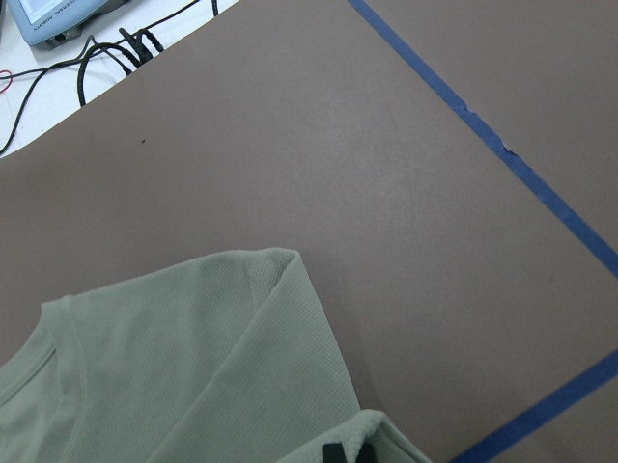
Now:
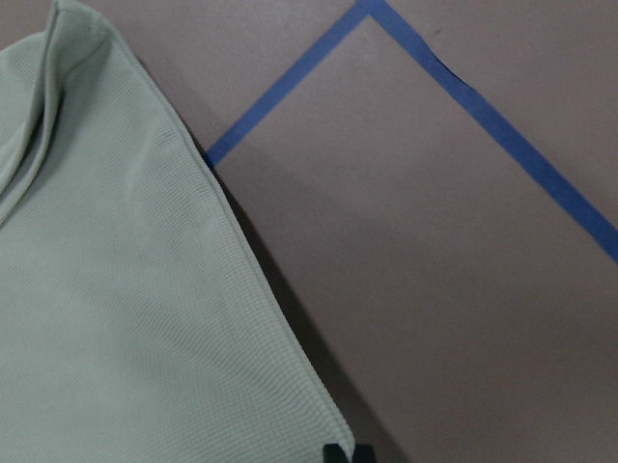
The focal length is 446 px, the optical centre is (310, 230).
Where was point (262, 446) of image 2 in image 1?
out of view
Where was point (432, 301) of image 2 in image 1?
out of view
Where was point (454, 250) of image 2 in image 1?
out of view
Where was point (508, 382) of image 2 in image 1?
out of view
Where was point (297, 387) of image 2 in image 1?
out of view
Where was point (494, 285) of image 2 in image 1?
out of view
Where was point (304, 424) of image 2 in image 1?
out of view
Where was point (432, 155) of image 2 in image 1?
out of view
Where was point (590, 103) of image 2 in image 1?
out of view
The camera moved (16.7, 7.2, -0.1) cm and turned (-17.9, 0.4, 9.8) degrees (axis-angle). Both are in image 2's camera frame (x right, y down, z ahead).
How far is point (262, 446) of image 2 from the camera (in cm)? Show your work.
In image 1: out of view, so can't triangulate
Estimated depth ≈ 19.0 cm
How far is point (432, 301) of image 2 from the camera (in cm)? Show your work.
In image 1: out of view, so can't triangulate
Estimated depth ≈ 22.3 cm
